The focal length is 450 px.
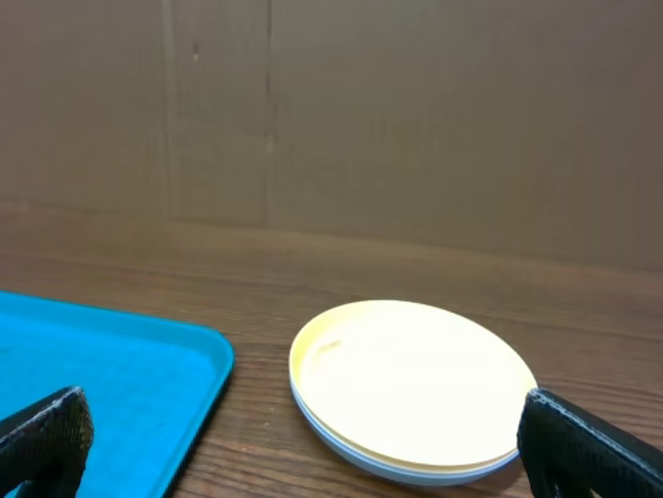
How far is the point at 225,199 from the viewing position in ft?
2.09

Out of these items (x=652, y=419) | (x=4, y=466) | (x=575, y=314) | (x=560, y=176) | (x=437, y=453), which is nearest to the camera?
(x=4, y=466)

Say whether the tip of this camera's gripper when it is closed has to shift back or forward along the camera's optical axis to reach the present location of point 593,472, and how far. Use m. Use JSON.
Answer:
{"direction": "back", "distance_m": 0.020}

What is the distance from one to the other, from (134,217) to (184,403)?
0.41 meters

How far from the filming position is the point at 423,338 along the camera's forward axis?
40.2cm

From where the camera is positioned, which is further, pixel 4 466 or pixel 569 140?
pixel 569 140

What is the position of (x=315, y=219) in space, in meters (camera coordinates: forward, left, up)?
(0.630, 0.023, 0.042)

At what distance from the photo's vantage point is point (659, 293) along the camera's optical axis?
53.7cm

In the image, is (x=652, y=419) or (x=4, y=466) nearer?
(x=4, y=466)

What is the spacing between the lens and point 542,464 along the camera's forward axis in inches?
3.51

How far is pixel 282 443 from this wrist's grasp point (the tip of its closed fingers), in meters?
0.24

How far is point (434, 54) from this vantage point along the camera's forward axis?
1.747ft

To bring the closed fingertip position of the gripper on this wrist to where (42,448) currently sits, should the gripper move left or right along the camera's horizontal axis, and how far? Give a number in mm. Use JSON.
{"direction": "left", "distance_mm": 44}

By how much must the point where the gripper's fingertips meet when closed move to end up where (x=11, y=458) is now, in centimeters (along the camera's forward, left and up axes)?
(-2.7, 4.4, 0.1)

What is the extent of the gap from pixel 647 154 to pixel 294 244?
43.4cm

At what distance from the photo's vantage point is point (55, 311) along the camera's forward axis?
0.41 meters

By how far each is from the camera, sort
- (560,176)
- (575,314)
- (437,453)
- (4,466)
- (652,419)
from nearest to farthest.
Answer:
(4,466) < (437,453) < (652,419) < (575,314) < (560,176)

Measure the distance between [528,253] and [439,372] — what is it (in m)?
0.30

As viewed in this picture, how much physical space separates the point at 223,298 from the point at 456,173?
0.33 meters

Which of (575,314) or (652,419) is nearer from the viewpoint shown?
(652,419)

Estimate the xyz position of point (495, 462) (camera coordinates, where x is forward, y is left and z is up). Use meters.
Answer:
(0.277, -0.099, -0.129)

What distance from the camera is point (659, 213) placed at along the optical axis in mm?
567

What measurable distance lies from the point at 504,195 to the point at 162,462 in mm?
491

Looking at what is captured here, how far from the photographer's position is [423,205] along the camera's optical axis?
23.68 inches

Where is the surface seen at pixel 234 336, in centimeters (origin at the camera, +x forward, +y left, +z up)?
(41.1, 9.1, -8.1)

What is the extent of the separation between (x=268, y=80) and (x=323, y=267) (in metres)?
0.25

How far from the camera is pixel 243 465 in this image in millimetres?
288
